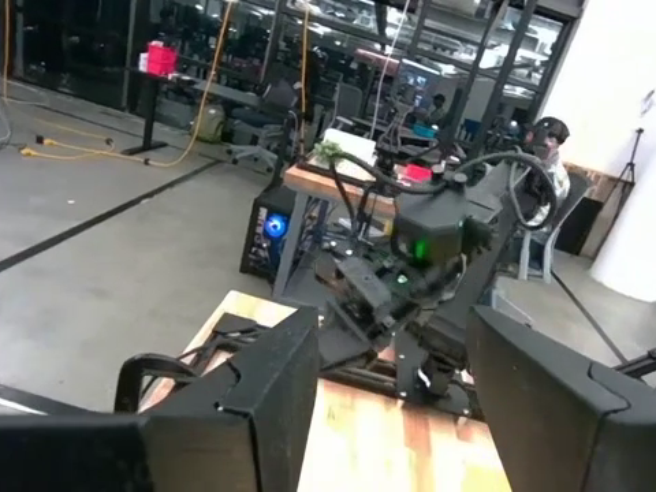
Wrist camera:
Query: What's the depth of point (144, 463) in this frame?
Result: 0.04 m
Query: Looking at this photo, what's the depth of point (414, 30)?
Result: 4.55 m
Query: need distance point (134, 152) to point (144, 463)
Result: 4.92 m
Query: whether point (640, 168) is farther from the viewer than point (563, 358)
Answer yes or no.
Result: yes
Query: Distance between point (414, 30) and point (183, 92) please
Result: 2.61 m
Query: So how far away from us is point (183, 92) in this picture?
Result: 5.07 m
